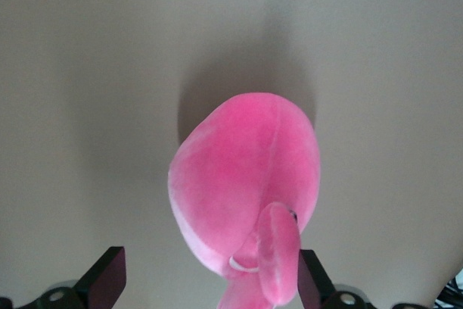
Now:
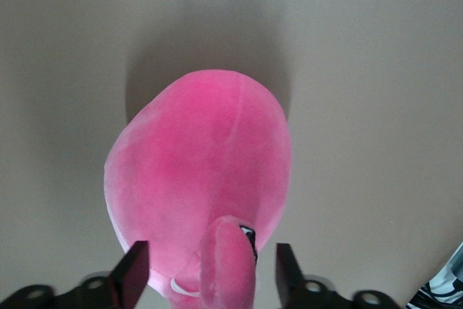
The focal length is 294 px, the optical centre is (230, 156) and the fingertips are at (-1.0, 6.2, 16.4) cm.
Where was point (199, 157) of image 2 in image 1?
[249, 161]
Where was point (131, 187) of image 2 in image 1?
[196, 186]
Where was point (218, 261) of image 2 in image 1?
[275, 230]
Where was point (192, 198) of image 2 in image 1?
[246, 191]
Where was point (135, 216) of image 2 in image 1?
[201, 209]
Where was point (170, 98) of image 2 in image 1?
[222, 116]
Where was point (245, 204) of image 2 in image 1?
[287, 195]
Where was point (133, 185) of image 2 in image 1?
[198, 185]
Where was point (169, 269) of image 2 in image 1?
[228, 249]
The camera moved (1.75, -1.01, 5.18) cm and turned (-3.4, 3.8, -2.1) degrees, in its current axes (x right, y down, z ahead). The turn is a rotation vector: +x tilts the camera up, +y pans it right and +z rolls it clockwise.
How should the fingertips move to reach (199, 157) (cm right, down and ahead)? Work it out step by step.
Match in image 1: (249, 161)
Lens distortion: small
With the camera's turn undone = (249, 161) rotated by (3.4, -3.8, 2.1) degrees = (230, 144)
Parallax in x = 230 - 199 = 31 px
Pixels from centre = 230 - 230 = 0 px
Depth = (focal length · move right - pixels from centre · move ahead) / parallax = (294 · 1.75 - 0 · 5.18) / 31 = (514.5 - 0) / 31 = 514.5 / 31 = 16.6 cm
Right of the camera = (x - centre x) · depth / focal length = (199 - 230) · 16.6 / 294 = -1.8 cm
Down from the camera = (y - centre y) · depth / focal length = (157 - 156) · 16.6 / 294 = 0.1 cm
From the fingertips = (right, down, depth) - fingertips = (-1.8, 0.1, 16.6) - (-1.0, 6.2, 16.4) = (-0.8, -6.1, 0.2) cm
Would closing now pinch that exact spot? no
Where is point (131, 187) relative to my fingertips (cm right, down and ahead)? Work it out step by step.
Match in image 1: (196, 186)
Lens distortion: small
With the camera's turn undone = (196, 186) rotated by (3.4, -3.8, 2.1) degrees = (175, 167)
Parallax in x = 175 - 131 = 44 px
Pixels from centre = 175 - 230 = -55 px
Depth = (focal length · move right - pixels from centre · move ahead) / parallax = (294 · 1.75 - (-55) · 5.18) / 44 = (514.5 - (-284.9)) / 44 = 799.4 / 44 = 18.2 cm
Right of the camera = (x - centre x) · depth / focal length = (131 - 230) · 18.2 / 294 = -6.1 cm
Down from the camera = (y - centre y) · depth / focal length = (187 - 156) · 18.2 / 294 = 1.9 cm
From the fingertips = (right, down, depth) - fingertips = (-6.1, 1.9, 18.2) - (-1.0, 6.2, 16.4) = (-5.1, -4.3, 1.8) cm
Would closing now pinch that exact spot? no
